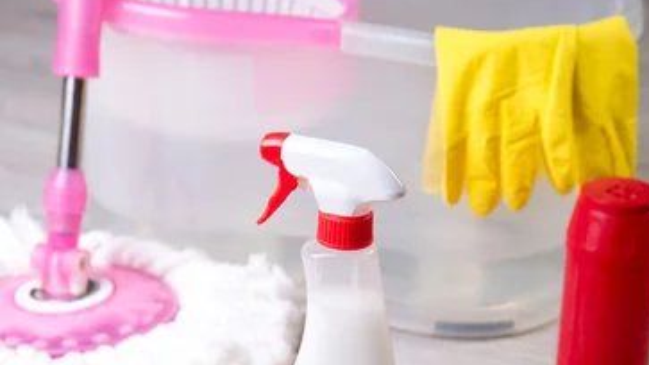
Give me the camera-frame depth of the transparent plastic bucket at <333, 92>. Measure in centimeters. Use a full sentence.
The estimated depth of the transparent plastic bucket at <333, 92> from the camera is 178.2 centimeters.
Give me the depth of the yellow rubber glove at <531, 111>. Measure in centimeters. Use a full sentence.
The estimated depth of the yellow rubber glove at <531, 111> from the camera is 169.5 centimeters.
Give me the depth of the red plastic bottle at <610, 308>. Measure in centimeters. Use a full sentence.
The estimated depth of the red plastic bottle at <610, 308> from the camera is 161.4 centimeters.
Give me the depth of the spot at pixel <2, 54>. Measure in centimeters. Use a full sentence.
The estimated depth of the spot at pixel <2, 54> from the camera is 232.5 centimeters.
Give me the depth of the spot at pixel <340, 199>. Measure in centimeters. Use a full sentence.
The estimated depth of the spot at pixel <340, 199> from the camera is 135.7 centimeters.
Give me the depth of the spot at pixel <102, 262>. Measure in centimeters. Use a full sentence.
The estimated depth of the spot at pixel <102, 262> from the camera is 180.6 centimeters.
